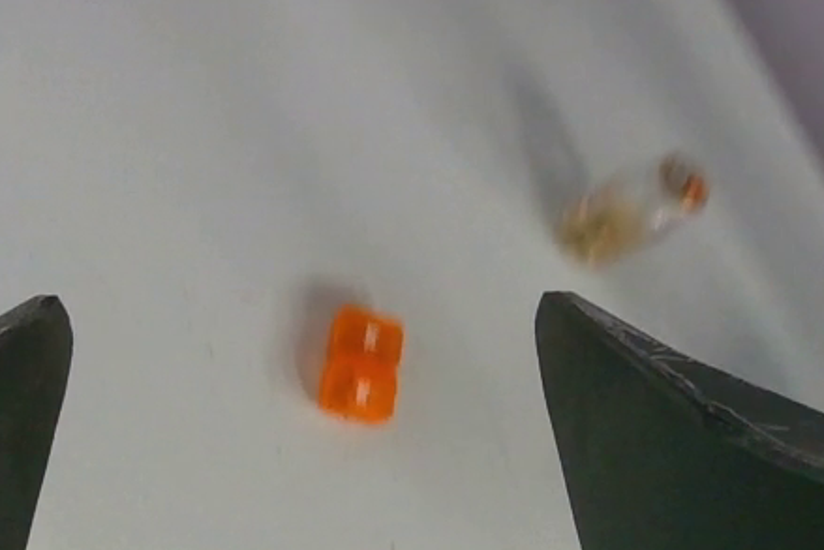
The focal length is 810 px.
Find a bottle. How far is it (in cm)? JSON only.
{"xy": [650, 199], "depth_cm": 48.7}
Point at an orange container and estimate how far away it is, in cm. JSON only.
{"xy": [355, 397], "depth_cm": 42.7}
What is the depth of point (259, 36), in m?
0.524
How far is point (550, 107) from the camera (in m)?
0.603
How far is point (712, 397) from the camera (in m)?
0.095
